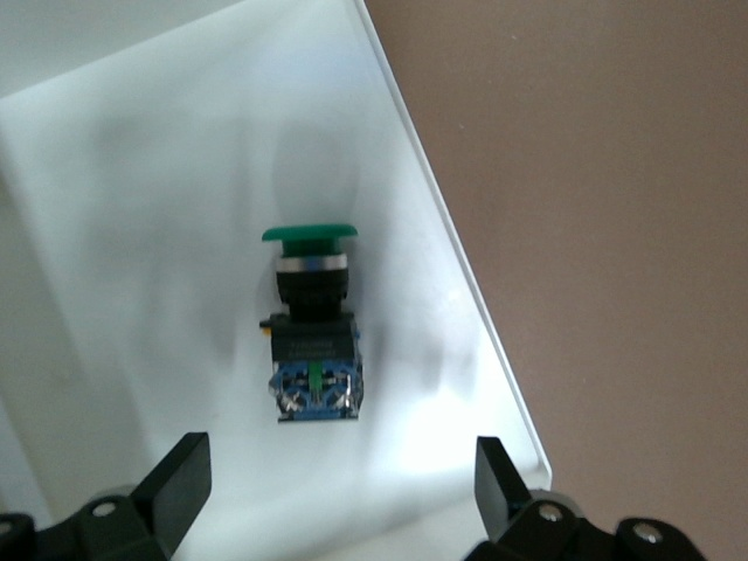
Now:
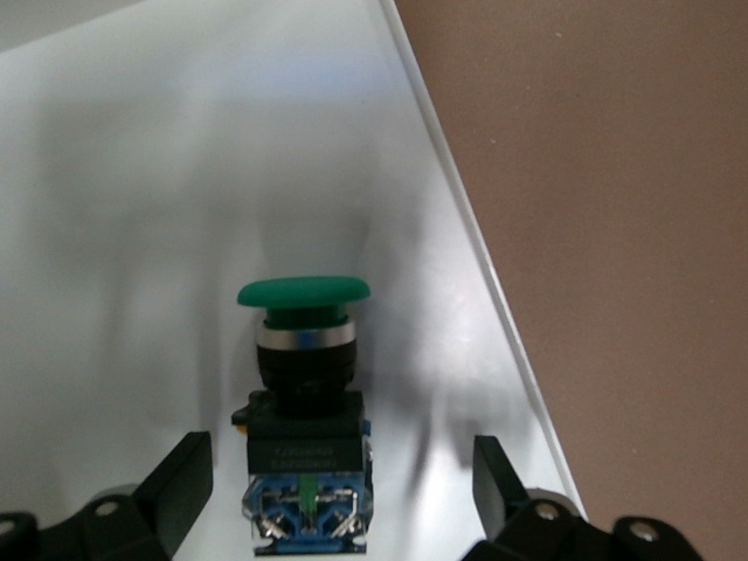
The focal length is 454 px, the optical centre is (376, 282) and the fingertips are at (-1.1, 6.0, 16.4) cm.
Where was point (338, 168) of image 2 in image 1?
[331, 146]
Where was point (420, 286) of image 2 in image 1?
[397, 234]
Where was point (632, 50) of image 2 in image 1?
[575, 50]
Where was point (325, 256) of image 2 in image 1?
[324, 212]
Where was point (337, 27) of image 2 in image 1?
[328, 40]
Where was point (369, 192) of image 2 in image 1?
[356, 163]
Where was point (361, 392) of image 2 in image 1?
[353, 313]
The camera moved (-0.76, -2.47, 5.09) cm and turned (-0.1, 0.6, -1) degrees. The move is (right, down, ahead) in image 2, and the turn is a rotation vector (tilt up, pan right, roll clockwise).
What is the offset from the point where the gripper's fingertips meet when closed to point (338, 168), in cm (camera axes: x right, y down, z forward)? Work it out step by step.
Same point in image 1: (331, 146)
Lens distortion: small
With the camera's turn undone = (331, 146) rotated by (0.1, -0.6, 1) degrees = (329, 144)
Parallax in y = 144 - 168 = -24 px
Pixels from centre = 144 - 282 = -138 px
Depth = (focal length * move down - pixels from centre * move ahead) / parallax = (454 * (-2.47) - (-138) * 5.09) / (-24) = (-1121.38 - (-702.42)) / (-24) = -418.96 / (-24) = 17.5 cm
Right of the camera = (x - centre x) * depth / focal length = (338 - 376) * 17.5 / 454 = -1.5 cm
Down from the camera = (y - centre y) * depth / focal length = (168 - 282) * 17.5 / 454 = -4.4 cm
Offset = (right, down, depth) - fingertips = (-1.5, -4.4, 17.5) - (-1.1, 6.0, 16.4) = (-0.4, -10.4, 1.1) cm
Between the fingers? no
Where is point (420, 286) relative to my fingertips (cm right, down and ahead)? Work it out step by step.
Same point in image 1: (397, 234)
Lens distortion: small
With the camera's turn undone = (397, 234) rotated by (0.1, -0.6, 1) degrees = (393, 234)
Parallax in y = 234 - 286 = -52 px
Pixels from centre = 234 - 282 = -48 px
Depth = (focal length * move down - pixels from centre * move ahead) / parallax = (454 * (-2.47) - (-48) * 5.09) / (-52) = (-1121.38 - (-244.32)) / (-52) = -877.06 / (-52) = 16.9 cm
Right of the camera = (x - centre x) * depth / focal length = (420 - 376) * 16.9 / 454 = 1.6 cm
Down from the camera = (y - centre y) * depth / focal length = (286 - 282) * 16.9 / 454 = 0.1 cm
Offset = (right, down, depth) - fingertips = (1.6, 0.1, 16.9) - (-1.1, 6.0, 16.4) = (2.7, -5.9, 0.5) cm
Between the fingers? no
